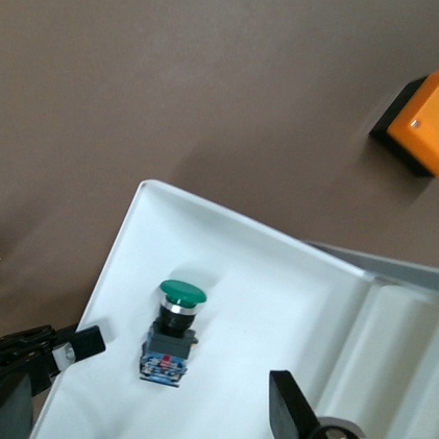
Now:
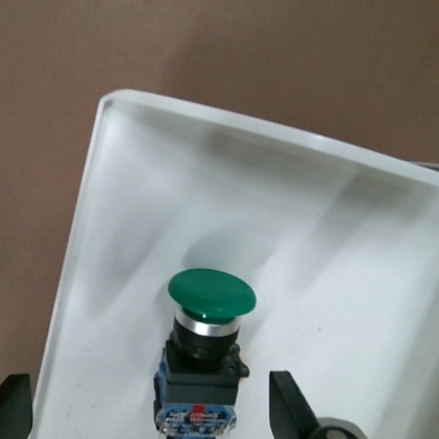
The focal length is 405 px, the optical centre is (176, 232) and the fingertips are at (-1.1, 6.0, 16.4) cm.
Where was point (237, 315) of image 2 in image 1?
[196, 303]
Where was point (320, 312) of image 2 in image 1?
[247, 319]
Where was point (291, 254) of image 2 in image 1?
[232, 282]
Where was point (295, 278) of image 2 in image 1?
[232, 297]
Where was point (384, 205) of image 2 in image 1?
[289, 263]
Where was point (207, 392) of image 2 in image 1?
[172, 348]
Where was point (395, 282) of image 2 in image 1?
[293, 308]
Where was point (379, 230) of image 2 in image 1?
[284, 275]
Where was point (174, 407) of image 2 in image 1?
[153, 354]
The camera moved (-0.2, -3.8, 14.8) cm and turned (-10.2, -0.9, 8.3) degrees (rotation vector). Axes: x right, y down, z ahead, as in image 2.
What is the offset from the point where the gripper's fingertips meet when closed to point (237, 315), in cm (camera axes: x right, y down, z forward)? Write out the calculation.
Same point in image 1: (196, 303)
Lens distortion: small
Without the rotation = (196, 303) rotated by (10.2, 0.9, -8.3) degrees = (207, 226)
Shift in y = 226 − 315 = -89 px
Pixels from centre = 226 − 232 = -6 px
Depth = (focal length × move down − pixels from centre × move ahead) / shift = (405 × (-3.8) − (-6) × 14.8) / (-89) = (-1539 − (-88.8)) / (-89) = -1450.2 / (-89) = 16.3 cm
Right of the camera = (x − centre x) × depth / focal length = (237 − 176) × 16.3 / 405 = 2.5 cm
Down from the camera = (y − centre y) × depth / focal length = (315 − 232) × 16.3 / 405 = 3.3 cm
Offset = (right, down, depth) − fingertips = (2.5, 3.3, 16.3) − (-1.1, 6.0, 16.4) = (3.6, -2.7, -0.1) cm
Is that point where the fingertips would close? no
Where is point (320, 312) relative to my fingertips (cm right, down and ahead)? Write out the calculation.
Same point in image 1: (247, 319)
Lens distortion: small
Without the rotation = (247, 319) rotated by (10.2, 0.9, -8.3) degrees = (259, 235)
Shift in y = 235 − 312 = -77 px
Pixels from centre = 235 − 232 = 3 px
Depth = (focal length × move down − pixels from centre × move ahead) / shift = (405 × (-3.8) − 3 × 14.8) / (-77) = (-1539 − 44.4) / (-77) = -1583.4 / (-77) = 20.6 cm
Right of the camera = (x − centre x) × depth / focal length = (320 − 176) × 20.6 / 405 = 7.3 cm
Down from the camera = (y − centre y) × depth / focal length = (312 − 232) × 20.6 / 405 = 4.1 cm
Offset = (right, down, depth) − fingertips = (7.3, 4.1, 20.6) − (-1.1, 6.0, 16.4) = (8.4, -1.9, 4.2) cm
Is that point where the fingertips would close? no
